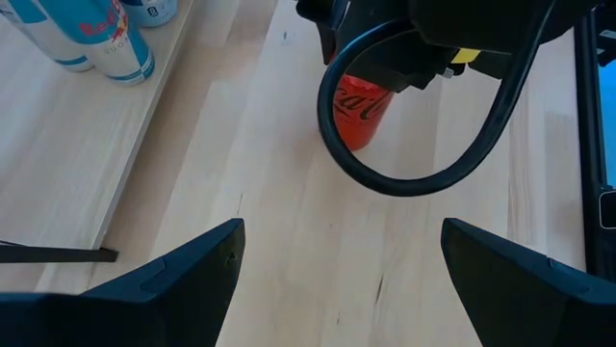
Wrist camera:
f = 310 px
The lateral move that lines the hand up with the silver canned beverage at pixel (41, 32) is 24 cm left.
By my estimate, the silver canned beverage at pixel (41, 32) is 27 cm from the camera.
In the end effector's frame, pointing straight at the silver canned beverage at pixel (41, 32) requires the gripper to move up.
